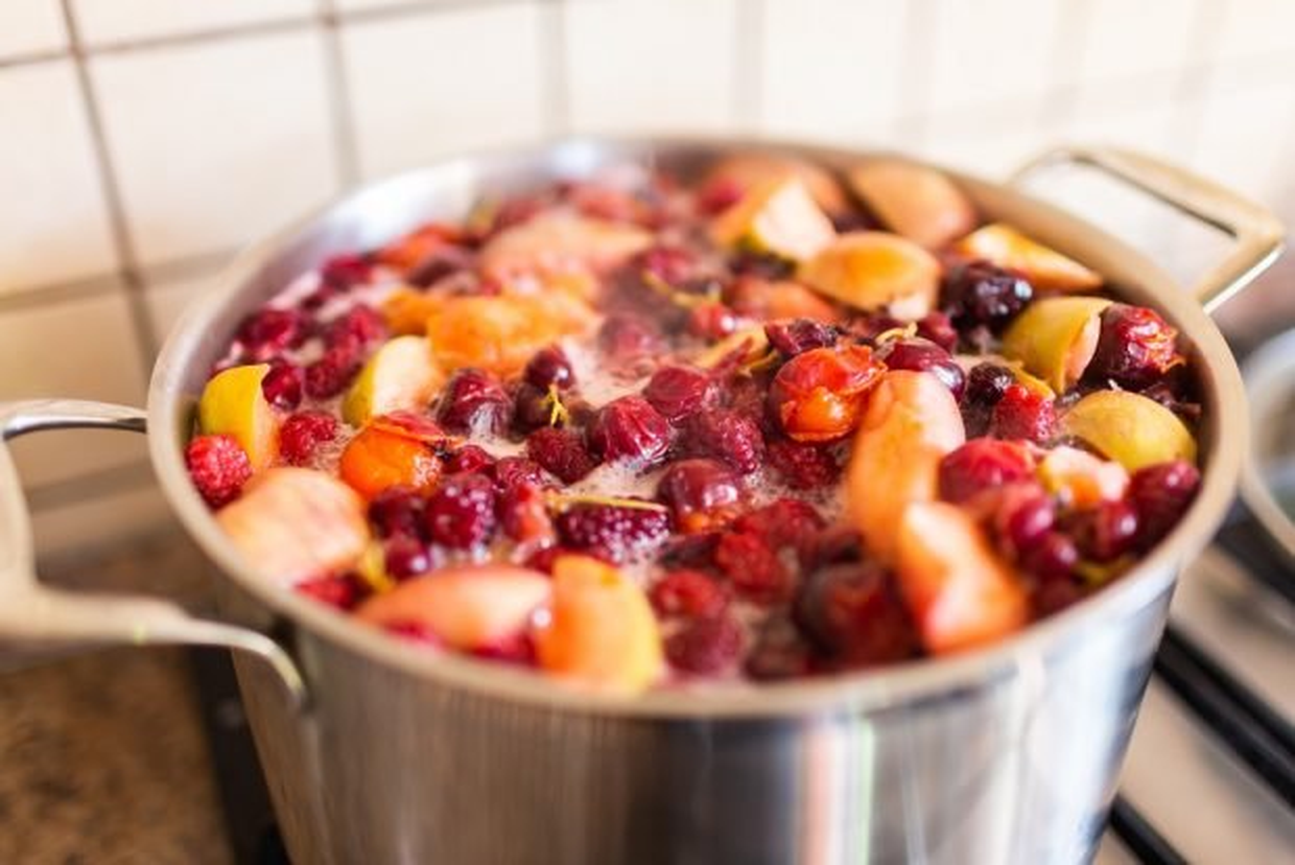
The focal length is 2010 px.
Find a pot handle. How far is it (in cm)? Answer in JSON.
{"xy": [1191, 203], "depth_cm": 59.6}
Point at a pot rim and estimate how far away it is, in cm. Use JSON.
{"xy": [717, 696], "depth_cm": 42.3}
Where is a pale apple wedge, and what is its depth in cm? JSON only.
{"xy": [464, 604], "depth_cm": 47.3}
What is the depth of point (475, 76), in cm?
67.8
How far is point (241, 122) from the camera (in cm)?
64.4
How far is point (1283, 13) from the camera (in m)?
0.810
